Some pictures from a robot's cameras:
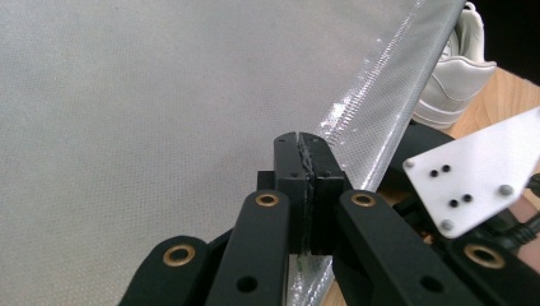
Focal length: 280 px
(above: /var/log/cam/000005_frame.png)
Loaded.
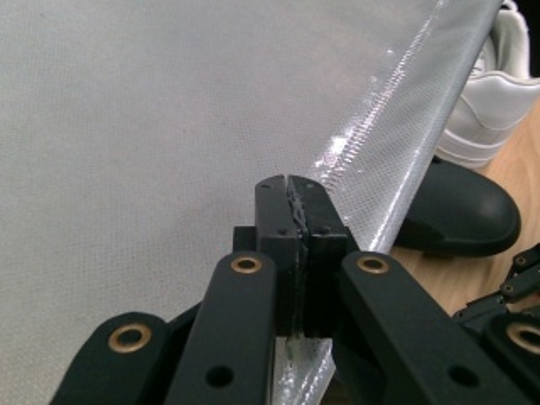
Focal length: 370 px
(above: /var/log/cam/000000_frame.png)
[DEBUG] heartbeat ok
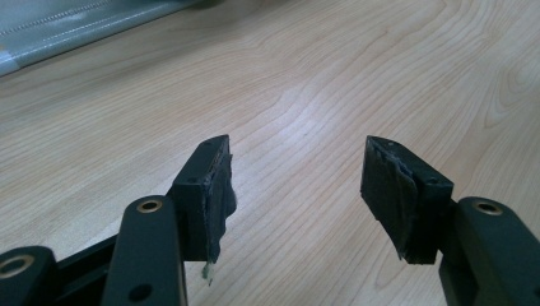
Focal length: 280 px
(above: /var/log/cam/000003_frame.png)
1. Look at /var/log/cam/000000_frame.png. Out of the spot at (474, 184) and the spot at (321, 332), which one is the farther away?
I'd go with the spot at (474, 184).
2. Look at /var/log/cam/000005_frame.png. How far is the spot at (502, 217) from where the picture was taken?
About 16.0 cm.
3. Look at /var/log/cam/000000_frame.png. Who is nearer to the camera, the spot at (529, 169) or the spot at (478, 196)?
That would be the spot at (478, 196).
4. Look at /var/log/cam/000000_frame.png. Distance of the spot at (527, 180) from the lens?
39.5 cm from the camera.
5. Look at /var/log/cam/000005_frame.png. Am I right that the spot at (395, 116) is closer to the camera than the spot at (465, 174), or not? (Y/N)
Y
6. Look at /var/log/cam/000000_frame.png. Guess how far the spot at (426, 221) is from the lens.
The spot at (426, 221) sits about 29.8 cm away.
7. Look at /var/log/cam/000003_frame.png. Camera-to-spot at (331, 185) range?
Estimated at 17.9 cm.
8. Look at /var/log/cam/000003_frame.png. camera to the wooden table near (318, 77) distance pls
I'd say 22.5 cm.
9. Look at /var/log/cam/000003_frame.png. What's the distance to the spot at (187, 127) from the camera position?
That's 17.6 cm.
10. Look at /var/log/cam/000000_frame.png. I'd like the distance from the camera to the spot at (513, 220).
30.6 cm or so.
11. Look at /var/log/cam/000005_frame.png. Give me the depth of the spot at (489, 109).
It's roughly 40.7 cm from the lens.
